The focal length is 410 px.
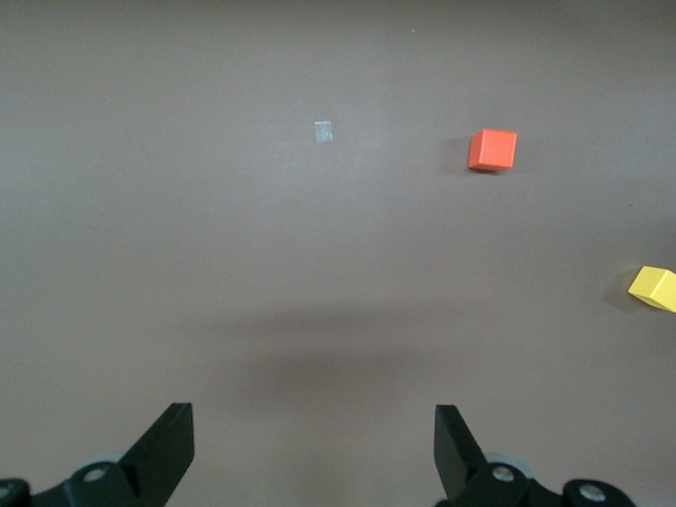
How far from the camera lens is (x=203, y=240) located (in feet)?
2.04

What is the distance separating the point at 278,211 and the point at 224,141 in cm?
13.0

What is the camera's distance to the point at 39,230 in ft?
2.00

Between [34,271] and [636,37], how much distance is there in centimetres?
97.2

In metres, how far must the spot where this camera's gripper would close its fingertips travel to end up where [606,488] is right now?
0.10

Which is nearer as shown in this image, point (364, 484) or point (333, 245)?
point (333, 245)

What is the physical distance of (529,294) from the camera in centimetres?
64.9

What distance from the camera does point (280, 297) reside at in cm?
63.5

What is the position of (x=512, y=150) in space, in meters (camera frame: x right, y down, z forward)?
(0.241, -0.151, 0.573)

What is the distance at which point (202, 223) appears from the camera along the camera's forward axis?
61.7 cm

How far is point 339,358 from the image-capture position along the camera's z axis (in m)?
0.65

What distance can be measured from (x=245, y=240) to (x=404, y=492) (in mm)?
494

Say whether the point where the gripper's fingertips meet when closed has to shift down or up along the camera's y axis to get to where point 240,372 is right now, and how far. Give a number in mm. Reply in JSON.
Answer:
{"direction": "down", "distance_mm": 119}

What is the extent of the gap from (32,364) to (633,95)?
1015 millimetres

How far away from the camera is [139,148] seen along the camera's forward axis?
1.972 ft

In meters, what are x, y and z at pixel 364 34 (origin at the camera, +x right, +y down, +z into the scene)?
(0.034, -0.326, 0.593)

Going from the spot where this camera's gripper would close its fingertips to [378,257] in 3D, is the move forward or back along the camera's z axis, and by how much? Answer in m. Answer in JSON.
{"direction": "forward", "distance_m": 0.469}

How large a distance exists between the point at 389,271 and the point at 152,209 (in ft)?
1.22

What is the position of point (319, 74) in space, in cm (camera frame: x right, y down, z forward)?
(-3.2, -26.9, 59.7)

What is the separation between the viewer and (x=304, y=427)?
0.66m

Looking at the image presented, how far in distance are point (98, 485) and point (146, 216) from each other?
577mm

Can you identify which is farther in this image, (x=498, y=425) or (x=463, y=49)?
(x=498, y=425)

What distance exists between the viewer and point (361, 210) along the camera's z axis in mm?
624

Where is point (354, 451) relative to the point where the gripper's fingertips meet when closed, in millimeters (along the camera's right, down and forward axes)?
(32, 256, 506)

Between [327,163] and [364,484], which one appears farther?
[364,484]
